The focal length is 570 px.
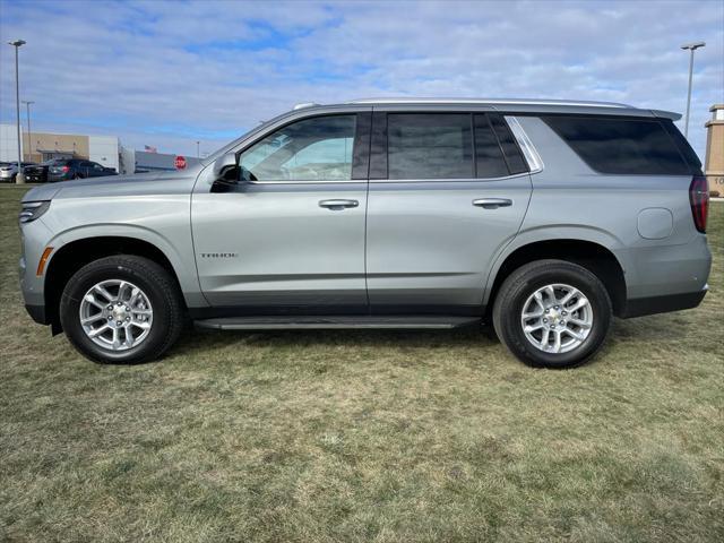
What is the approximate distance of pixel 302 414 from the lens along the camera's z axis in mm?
3307

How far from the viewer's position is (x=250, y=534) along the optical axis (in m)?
2.21

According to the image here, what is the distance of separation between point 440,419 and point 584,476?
2.82 feet

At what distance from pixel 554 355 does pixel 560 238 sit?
2.75ft

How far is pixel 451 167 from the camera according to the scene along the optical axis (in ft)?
13.4

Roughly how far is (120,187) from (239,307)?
1198mm

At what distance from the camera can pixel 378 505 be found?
2.40 meters

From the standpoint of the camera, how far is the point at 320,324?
13.2ft

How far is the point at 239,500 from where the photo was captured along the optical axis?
2.43 metres

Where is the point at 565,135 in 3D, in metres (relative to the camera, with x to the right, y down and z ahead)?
(1.47, -0.99, 4.10)

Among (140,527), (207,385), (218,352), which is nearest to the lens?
(140,527)

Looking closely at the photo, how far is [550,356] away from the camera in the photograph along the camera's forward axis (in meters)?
4.04

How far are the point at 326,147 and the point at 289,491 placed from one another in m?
2.50

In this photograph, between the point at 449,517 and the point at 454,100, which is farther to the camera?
the point at 454,100

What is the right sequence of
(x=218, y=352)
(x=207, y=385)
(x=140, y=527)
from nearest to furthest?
1. (x=140, y=527)
2. (x=207, y=385)
3. (x=218, y=352)

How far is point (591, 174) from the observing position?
13.2 feet

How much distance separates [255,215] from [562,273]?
7.21 feet

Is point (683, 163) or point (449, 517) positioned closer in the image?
point (449, 517)

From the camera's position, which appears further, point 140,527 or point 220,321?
point 220,321

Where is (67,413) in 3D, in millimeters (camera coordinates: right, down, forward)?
(-1717, 827, 3307)

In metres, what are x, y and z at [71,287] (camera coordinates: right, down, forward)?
(-2.05, 0.12, 4.00)

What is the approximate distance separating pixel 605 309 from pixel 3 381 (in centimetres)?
417

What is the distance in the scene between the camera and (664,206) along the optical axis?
3.98m
